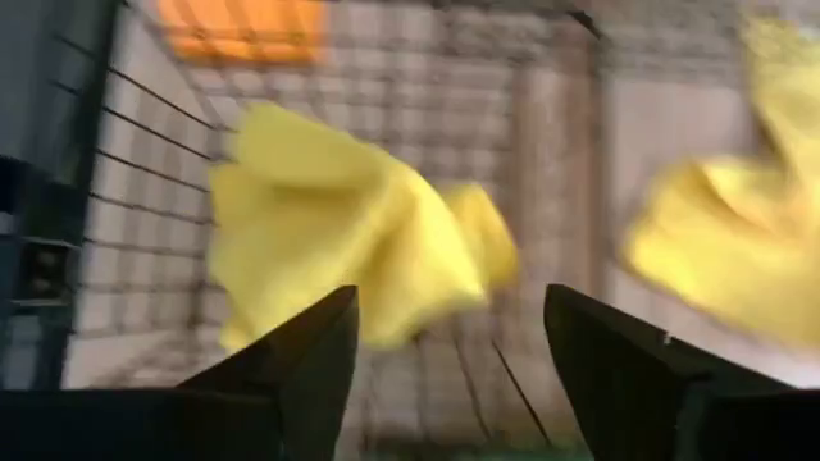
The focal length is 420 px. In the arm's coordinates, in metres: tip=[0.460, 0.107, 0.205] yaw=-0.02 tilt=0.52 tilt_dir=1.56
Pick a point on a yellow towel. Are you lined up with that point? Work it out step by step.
Yellow towel: pixel (335, 219)
Going straight down, the gripper lands at: (439, 300)
Gap right in the picture ≈ -0.055 m
Gap up in the picture ≈ 0.041 m
Picture right, in the arm's axes = (cos(yaw), sin(yaw)) = (cos(-0.02), sin(-0.02)) = (1.000, -0.020)
Picture up, in the arm's axes = (-sin(yaw), cos(yaw)) = (0.020, 1.000)
Move = gap right · picture right + gap up · picture up = -0.055 · (1.000, -0.020) + 0.041 · (0.020, 1.000) = (-0.054, 0.042) m
New position = tip + move = (0.460, 0.107) + (-0.054, 0.042) = (0.406, 0.149) m
Length of the move = √((-0.054)² + 0.042²) = 0.068 m
Lined up (within 0.02 m)? 0.068 ≥ 0.02, so no
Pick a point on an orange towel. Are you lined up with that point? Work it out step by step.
Orange towel: pixel (283, 24)
Going straight down, the gripper lands at: (439, 300)
Gap right in the picture ≈ -0.121 m
Gap up in the picture ≈ 0.219 m
Picture right, in the arm's axes = (cos(yaw), sin(yaw)) = (cos(-0.02), sin(-0.02)) = (1.000, -0.020)
Picture up, in the arm's axes = (-sin(yaw), cos(yaw)) = (0.020, 1.000)
Move = gap right · picture right + gap up · picture up = -0.121 · (1.000, -0.020) + 0.219 · (0.020, 1.000) = (-0.117, 0.221) m
New position = tip + move = (0.460, 0.107) + (-0.117, 0.221) = (0.343, 0.328) m
Length of the move = √((-0.117)² + 0.221²) = 0.250 m
Lined up (within 0.02 m)? 0.250 ≥ 0.02, so no
